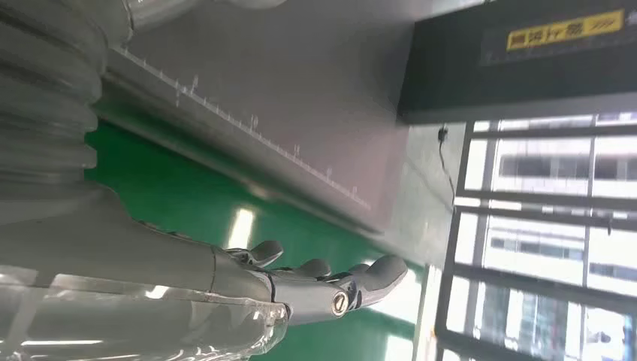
<question>How far is the point at (183, 22) from where the picture was taken?</question>
<answer>0.183 m</answer>
<question>In this picture, how far from the camera is the point at (615, 122)?</question>
<answer>1.925 m</answer>
<question>Please report the distance between the lens and the point at (205, 87).</question>
<answer>0.199 m</answer>
<question>If you stretched a string from the point at (406, 251) straight to the point at (615, 122), how long would it be?</question>
<answer>2.230 m</answer>
